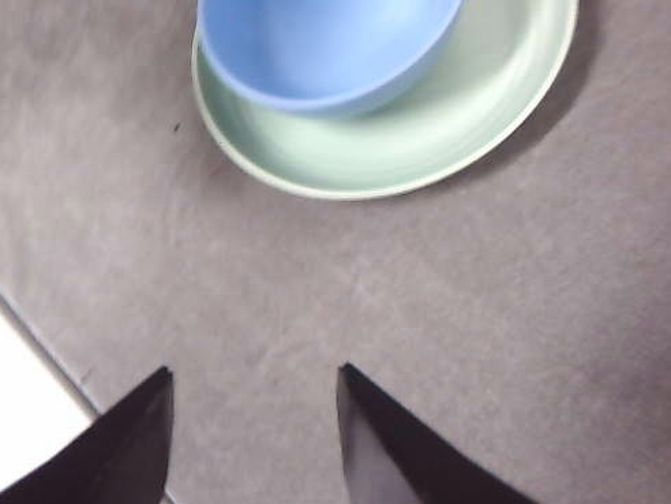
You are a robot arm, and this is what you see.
> If the robot picked up the blue bowl at pixel (x=327, y=8), would it need to carry it left or right to reach the green plate at pixel (x=506, y=49)?
right
> Does pushing the gripper 400 millimeters ahead make its fingertips undershoot the green plate at pixel (x=506, y=49)?
no
